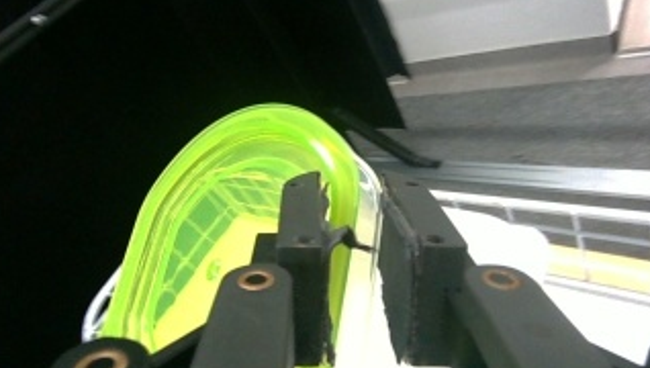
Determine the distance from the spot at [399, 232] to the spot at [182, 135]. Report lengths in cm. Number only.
120.1
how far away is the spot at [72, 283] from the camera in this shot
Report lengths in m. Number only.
1.044
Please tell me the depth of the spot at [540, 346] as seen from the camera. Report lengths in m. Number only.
0.057
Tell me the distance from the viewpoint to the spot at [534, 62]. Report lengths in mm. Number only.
1624
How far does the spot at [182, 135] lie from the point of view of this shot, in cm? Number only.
120.6
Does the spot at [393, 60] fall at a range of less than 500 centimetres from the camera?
yep
